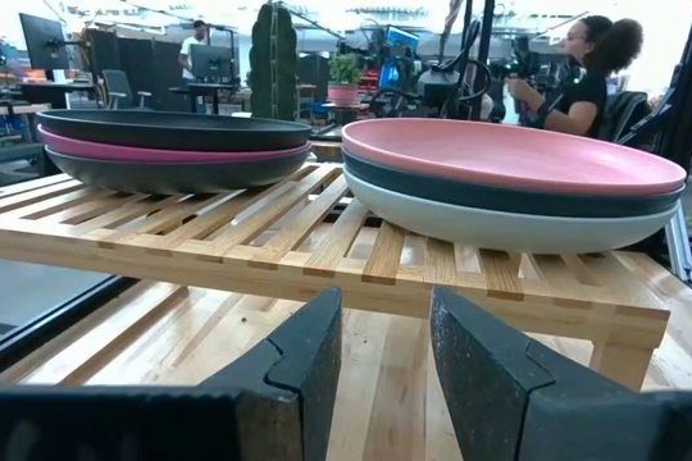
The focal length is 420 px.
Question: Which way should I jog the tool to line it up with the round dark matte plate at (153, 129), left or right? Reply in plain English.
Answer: To center on the round dark matte plate at (153, 129), the arm must translate left.

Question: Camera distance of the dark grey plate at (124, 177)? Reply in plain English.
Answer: The camera is separated from the dark grey plate at (124, 177) by 225 millimeters.

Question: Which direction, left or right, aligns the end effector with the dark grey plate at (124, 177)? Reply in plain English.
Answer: With respect to the fingers, the dark grey plate at (124, 177) is located on the left.

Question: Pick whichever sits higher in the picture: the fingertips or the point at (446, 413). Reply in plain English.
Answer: The fingertips are higher in the picture.

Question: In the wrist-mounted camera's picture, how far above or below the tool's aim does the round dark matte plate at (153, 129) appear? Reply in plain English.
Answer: In the gripper's frame, the round dark matte plate at (153, 129) sits relative to its pointing line, up or down, at 33 millimeters up.

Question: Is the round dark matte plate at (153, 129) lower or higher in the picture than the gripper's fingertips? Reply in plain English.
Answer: The round dark matte plate at (153, 129) is higher in the picture.

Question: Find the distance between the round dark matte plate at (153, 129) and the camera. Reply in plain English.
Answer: Seen from the camera, the round dark matte plate at (153, 129) lies at a depth of 218 millimeters.

